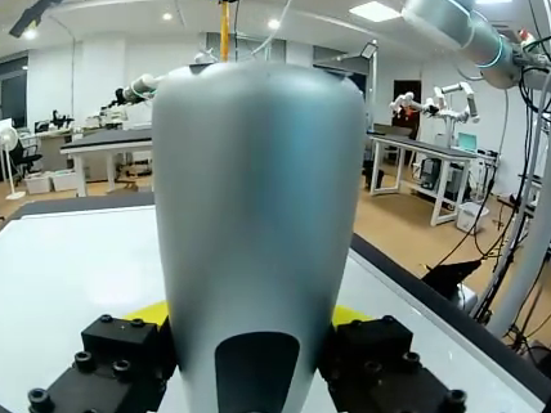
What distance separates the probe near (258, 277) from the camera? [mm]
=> 65 millimetres.
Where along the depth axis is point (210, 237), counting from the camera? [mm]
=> 62 millimetres.
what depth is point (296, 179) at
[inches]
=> 2.4 inches.
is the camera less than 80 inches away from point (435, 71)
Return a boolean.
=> False
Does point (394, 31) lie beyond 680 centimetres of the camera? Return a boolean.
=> False
